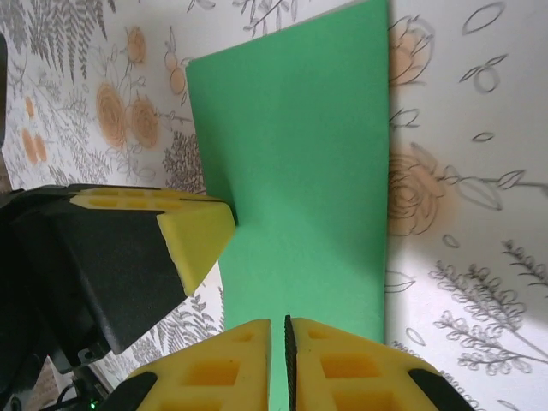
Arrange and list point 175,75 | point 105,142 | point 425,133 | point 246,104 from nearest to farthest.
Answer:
point 425,133, point 246,104, point 175,75, point 105,142

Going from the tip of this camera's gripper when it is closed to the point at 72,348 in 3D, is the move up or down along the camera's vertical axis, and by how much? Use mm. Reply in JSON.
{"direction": "down", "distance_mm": 20}

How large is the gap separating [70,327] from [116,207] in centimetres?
5.0

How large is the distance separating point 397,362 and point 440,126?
61mm

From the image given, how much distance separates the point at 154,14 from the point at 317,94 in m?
0.101

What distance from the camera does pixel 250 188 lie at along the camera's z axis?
14.3cm

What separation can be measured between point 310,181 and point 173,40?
95mm

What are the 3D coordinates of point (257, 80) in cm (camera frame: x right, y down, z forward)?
(-0.7, -4.7, 12.6)

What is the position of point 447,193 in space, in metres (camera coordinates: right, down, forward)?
(0.047, -0.003, 0.092)

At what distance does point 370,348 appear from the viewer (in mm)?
71

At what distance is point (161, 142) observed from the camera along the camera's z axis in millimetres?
182

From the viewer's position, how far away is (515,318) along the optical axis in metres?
0.089

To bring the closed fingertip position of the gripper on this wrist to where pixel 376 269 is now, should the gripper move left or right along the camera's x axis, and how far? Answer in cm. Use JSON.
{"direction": "right", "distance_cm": 3.2}

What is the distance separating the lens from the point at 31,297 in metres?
0.116

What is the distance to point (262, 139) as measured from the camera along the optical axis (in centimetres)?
13.1

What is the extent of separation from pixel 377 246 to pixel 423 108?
4.5 centimetres

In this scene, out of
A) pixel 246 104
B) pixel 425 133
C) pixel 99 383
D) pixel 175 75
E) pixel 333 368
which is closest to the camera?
pixel 333 368

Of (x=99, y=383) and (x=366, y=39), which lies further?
(x=99, y=383)

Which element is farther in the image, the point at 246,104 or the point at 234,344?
the point at 246,104

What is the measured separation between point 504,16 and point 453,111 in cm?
2.2

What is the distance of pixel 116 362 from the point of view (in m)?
0.355

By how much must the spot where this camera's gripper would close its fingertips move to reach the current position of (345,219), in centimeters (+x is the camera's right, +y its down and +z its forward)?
(2.2, -3.1, 2.1)

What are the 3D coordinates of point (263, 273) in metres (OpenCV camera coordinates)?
(-0.006, 0.031, 0.152)

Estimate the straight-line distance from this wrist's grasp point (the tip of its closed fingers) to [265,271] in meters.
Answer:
0.057

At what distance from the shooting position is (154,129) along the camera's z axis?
18.3 centimetres

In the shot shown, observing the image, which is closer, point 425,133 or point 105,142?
point 425,133

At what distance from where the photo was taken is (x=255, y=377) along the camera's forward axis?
0.061m
